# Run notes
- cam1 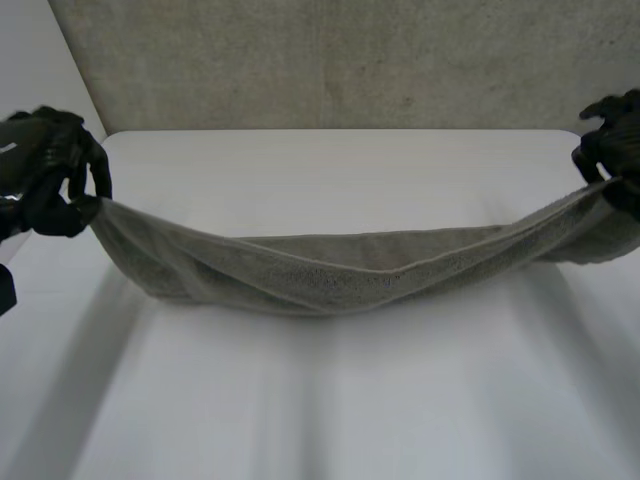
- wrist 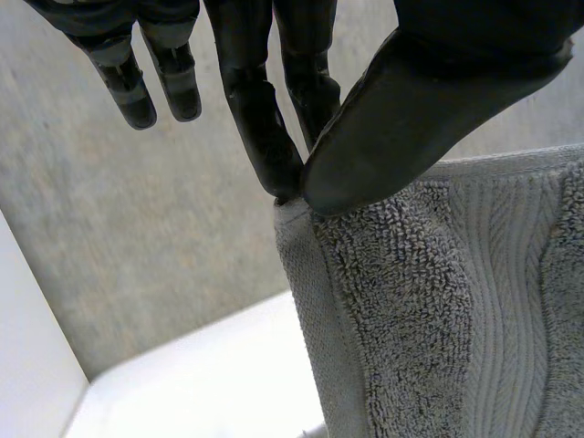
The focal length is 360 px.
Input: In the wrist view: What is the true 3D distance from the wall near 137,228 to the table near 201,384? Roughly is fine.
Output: I get 33cm.
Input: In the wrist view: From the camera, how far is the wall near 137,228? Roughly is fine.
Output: Looks like 70cm.
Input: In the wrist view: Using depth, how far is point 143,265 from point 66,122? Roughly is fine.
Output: ~30cm
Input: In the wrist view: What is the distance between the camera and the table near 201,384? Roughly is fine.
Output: About 53cm.
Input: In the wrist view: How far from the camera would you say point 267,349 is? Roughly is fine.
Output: Point 267,349 sits about 57cm away.
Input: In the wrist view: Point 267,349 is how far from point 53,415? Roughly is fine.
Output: Approximately 33cm.
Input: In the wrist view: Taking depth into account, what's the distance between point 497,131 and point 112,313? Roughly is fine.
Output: Roughly 99cm in a straight line.
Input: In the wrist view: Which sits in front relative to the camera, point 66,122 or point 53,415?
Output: It looks like point 53,415 is nearer.
